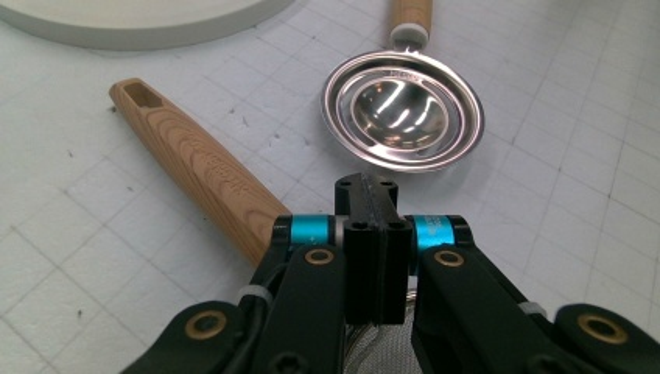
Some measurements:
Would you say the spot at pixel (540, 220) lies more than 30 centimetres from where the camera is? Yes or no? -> No.
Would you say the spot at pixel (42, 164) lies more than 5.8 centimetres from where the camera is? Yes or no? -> Yes.
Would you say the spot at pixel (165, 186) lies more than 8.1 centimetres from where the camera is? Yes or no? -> Yes.
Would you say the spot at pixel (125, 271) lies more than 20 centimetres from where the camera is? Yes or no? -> No.
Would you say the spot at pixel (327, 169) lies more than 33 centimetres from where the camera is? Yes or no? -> No.
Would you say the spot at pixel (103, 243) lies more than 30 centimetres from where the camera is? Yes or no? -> No.
